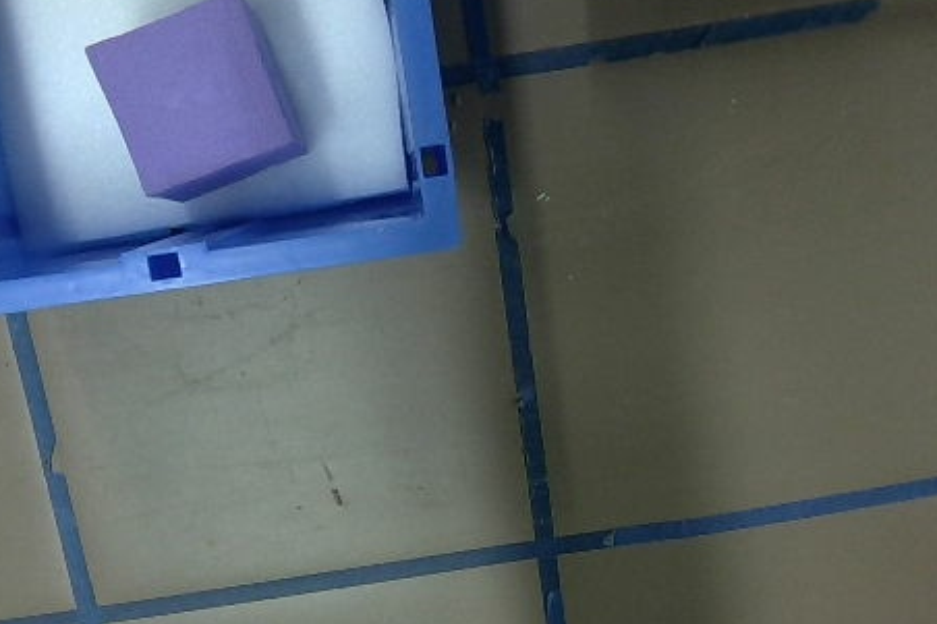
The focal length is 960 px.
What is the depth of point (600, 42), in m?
0.438
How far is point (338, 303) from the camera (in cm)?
46.5
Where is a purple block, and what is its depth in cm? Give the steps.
Pixel: (193, 83)
Opposite edges: (122, 129), (276, 68)
Size in the image = √((276 - 122)² + (129 - 68)²) = 166 px
Real size ≈ 6.2 cm
Distance from the camera = focal length · real size / size in the image = 960 · 6.2 / 166 = 35.9 cm
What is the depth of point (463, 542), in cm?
49.5
